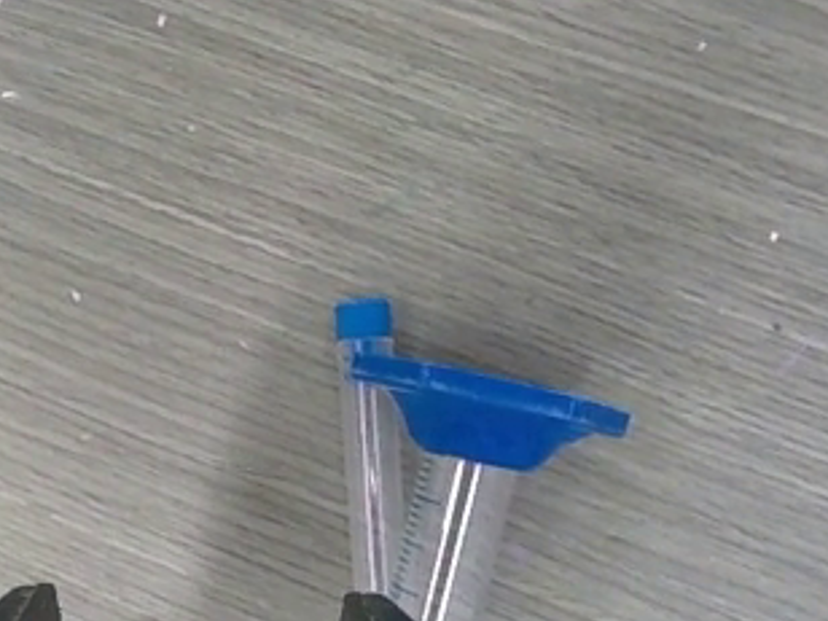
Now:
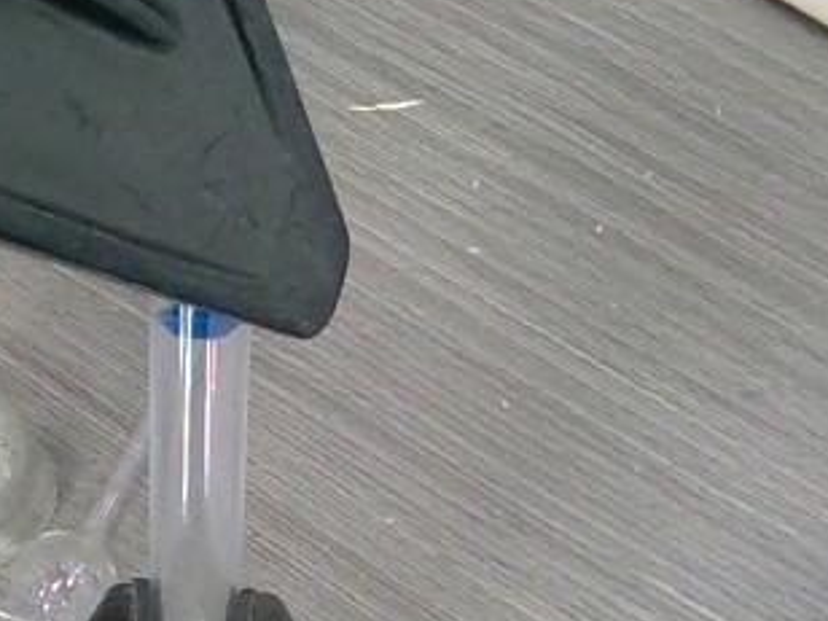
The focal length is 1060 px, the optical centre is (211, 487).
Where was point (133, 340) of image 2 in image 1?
out of view
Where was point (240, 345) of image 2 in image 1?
moved
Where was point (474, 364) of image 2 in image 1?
[32, 252]
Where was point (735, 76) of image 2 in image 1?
out of view
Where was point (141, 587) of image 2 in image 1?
on the gripper
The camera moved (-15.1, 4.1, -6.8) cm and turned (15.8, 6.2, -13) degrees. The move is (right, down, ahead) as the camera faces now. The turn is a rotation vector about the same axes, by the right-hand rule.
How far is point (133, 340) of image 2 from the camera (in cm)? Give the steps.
Match in image 1: out of view, so can't triangulate
Depth by eye ≈ 34.3 cm
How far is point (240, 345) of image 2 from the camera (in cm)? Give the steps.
Match in image 1: it moved, so can't triangulate
Depth by eye ≈ 13.4 cm
